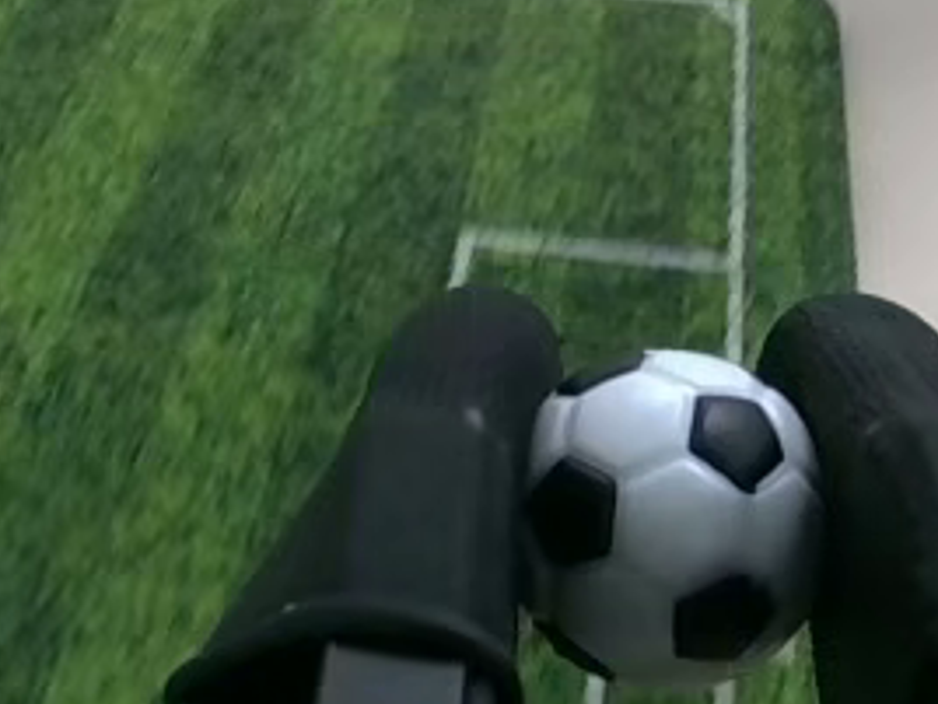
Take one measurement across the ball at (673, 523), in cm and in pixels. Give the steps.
Physical span ≈ 2.1 cm
Opposite edges: (673, 352), (673, 688)
Apparent span = 688 - 352 = 336 px
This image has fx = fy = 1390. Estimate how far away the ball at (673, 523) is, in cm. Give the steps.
Depth = focal length · physical span / apparent span = 1390 · 2.1 / 336 = 8.7 cm
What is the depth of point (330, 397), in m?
0.142
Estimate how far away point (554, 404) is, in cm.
9.0
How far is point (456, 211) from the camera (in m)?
0.162
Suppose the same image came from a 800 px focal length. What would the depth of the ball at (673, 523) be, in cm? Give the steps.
Depth = focal length · physical span / apparent span = 800 · 2.1 / 336 = 5.0 cm
